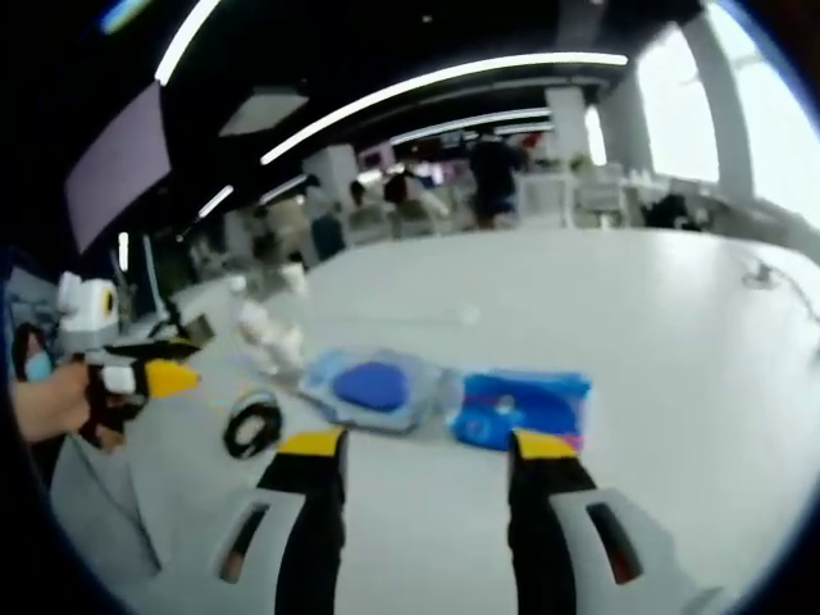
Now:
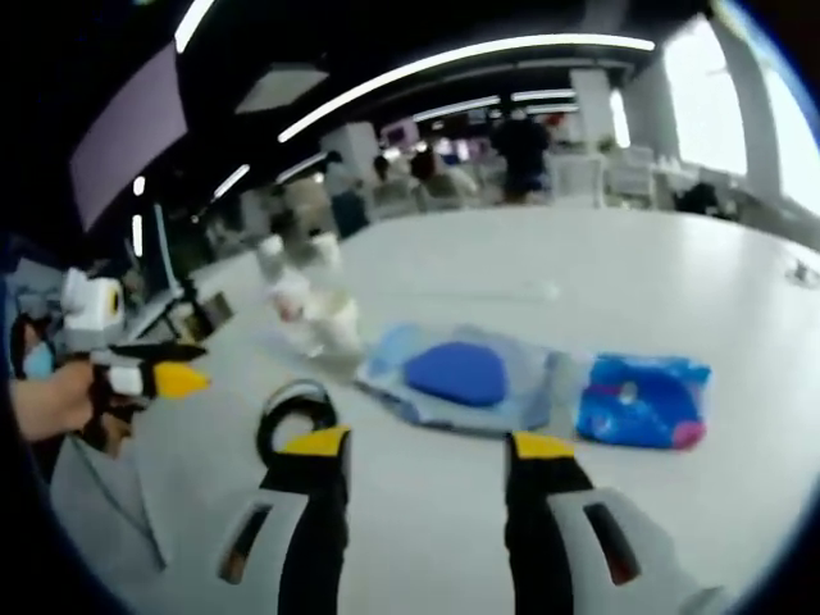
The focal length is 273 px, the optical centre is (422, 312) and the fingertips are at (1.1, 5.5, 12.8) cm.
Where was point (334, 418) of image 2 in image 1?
[280, 420]
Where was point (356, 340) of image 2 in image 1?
[299, 360]
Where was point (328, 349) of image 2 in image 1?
[280, 367]
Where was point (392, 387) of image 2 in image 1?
[323, 396]
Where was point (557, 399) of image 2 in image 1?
[437, 407]
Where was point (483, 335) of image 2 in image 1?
[396, 356]
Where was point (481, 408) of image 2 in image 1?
[384, 412]
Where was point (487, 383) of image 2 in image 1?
[392, 394]
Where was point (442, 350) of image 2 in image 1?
[363, 368]
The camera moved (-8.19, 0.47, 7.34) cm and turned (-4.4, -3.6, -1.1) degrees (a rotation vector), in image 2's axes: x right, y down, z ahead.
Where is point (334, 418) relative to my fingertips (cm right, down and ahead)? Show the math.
Same point in image 1: (280, 420)
Lens distortion: too large to triangulate
Depth ~ 25.5 cm
Right of the camera ~ -9.1 cm
Down from the camera ~ 10.9 cm
From the fingertips = (right, down, depth) - fingertips = (-9.1, 10.9, 25.5) - (1.1, 5.5, 12.8) = (-10.2, 5.4, 12.7) cm
Between the fingers? no
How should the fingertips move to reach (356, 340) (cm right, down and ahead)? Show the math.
Same point in image 1: (299, 360)
Lens distortion: too large to triangulate
Depth ~ 33.0 cm
Right of the camera = (x - centre x) * depth / focal length = (356 - 422) * 33.0 / 273 = -8.0 cm
Down from the camera = (y - centre y) * depth / focal length = (340 - 312) * 33.0 / 273 = 3.4 cm
From the fingertips = (right, down, depth) - fingertips = (-8.0, 3.4, 33.0) - (1.1, 5.5, 12.8) = (-9.1, -2.1, 20.2) cm
Between the fingers? no
